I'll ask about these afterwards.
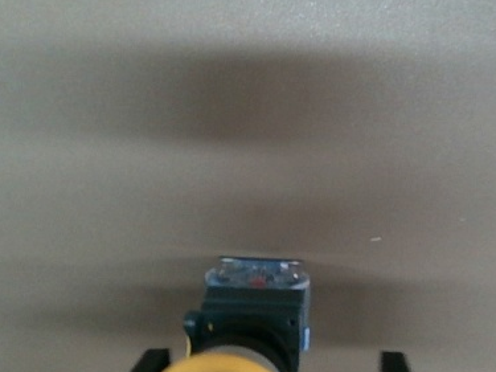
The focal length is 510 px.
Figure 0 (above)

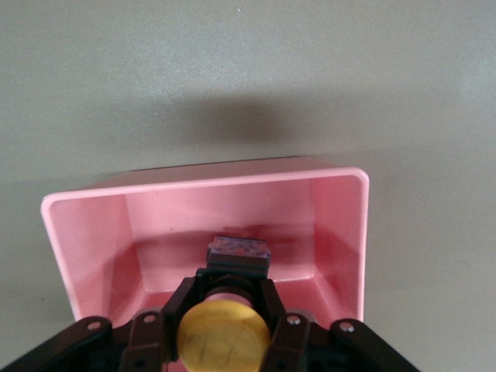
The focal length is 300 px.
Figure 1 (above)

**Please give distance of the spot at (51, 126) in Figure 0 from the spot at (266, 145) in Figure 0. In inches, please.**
3

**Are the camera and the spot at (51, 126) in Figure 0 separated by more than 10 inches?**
no

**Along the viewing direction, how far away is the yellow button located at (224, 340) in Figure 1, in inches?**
4

